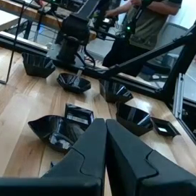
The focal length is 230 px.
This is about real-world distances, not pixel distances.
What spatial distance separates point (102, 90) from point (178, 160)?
0.289m

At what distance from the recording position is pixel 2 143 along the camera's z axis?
1.148 feet

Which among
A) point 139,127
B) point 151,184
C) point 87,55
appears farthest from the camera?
point 87,55

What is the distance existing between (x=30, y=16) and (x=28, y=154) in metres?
1.917

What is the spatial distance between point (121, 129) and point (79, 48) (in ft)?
2.449

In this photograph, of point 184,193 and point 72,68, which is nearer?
point 184,193

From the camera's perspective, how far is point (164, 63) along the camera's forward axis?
0.912 metres

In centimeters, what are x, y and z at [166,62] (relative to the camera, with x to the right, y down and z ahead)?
(26.1, -13.5, 90.1)

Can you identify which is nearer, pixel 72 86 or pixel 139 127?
pixel 139 127

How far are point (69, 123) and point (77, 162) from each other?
1.147 feet

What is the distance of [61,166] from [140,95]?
31.35 inches

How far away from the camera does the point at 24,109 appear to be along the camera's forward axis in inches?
18.03

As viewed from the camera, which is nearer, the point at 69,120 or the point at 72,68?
the point at 69,120

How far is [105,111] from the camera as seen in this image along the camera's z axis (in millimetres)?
585

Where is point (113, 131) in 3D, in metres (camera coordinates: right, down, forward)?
(0.006, 0.013, 0.090)

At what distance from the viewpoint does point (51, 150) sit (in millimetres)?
378

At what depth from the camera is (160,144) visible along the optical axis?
54.1 cm

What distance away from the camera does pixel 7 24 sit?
0.398 meters

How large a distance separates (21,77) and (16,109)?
15.9 centimetres

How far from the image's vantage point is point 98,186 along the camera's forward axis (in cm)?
3.6

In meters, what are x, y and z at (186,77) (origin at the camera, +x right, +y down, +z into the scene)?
(0.352, -0.084, 0.950)

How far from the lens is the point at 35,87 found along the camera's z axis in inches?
22.11

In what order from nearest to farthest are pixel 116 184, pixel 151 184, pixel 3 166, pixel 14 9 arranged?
1. pixel 151 184
2. pixel 116 184
3. pixel 3 166
4. pixel 14 9
